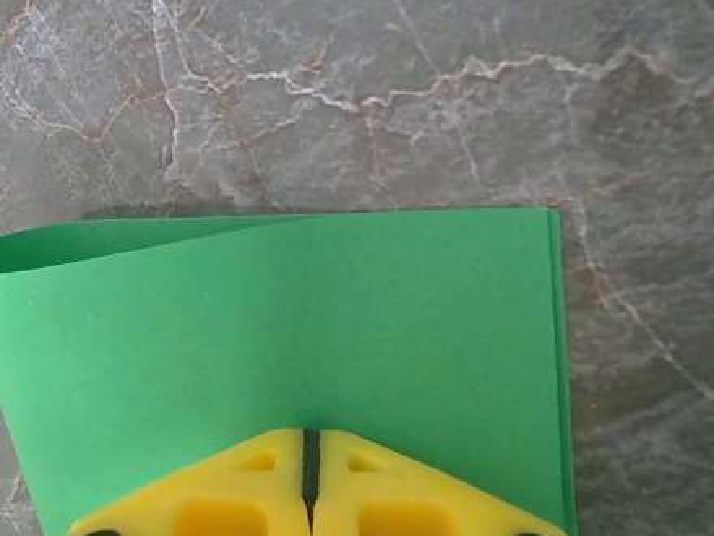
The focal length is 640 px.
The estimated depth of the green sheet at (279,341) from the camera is 9.3 cm.
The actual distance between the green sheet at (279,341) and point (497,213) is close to 3.8 cm.
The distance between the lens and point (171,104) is 9.0 cm.
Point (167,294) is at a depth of 9.9 cm.
